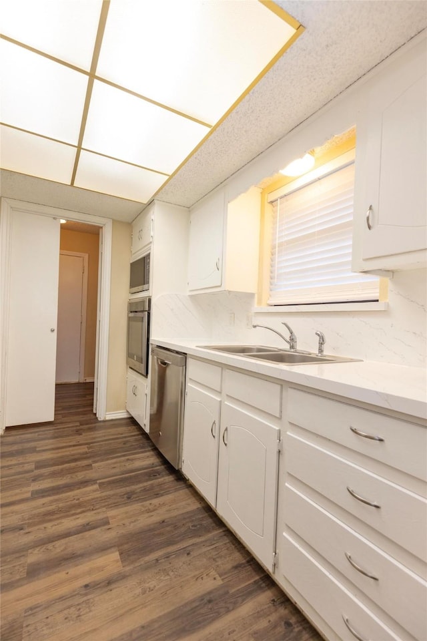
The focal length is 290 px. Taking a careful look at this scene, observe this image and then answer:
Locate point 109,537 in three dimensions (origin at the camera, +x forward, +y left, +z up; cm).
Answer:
(146, 53, -110)

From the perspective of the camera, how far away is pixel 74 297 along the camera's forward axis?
4852mm

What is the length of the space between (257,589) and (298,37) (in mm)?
2184

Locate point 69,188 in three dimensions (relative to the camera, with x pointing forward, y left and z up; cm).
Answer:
(253, 127, 116)

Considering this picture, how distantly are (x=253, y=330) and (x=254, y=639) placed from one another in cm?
167

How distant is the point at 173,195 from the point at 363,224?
1813mm

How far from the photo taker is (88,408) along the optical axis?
3500 mm

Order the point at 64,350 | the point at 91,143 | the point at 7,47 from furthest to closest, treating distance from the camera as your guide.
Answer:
the point at 64,350 > the point at 91,143 > the point at 7,47

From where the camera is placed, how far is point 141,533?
1493mm

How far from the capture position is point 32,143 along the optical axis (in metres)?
1.90

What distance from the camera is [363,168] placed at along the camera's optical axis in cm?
121

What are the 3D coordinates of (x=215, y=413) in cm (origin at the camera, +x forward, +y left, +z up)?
(160, -1, -52)

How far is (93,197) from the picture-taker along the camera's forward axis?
269 cm

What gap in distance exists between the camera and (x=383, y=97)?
1144 millimetres

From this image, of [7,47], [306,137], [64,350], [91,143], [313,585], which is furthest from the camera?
[64,350]

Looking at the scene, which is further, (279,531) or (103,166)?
(103,166)

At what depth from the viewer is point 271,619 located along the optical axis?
3.51 feet

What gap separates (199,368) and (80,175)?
183 cm

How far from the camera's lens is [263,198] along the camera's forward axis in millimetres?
2359

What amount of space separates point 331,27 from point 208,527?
7.48ft

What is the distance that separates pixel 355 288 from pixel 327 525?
1.19 meters

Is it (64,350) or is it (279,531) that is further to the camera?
(64,350)
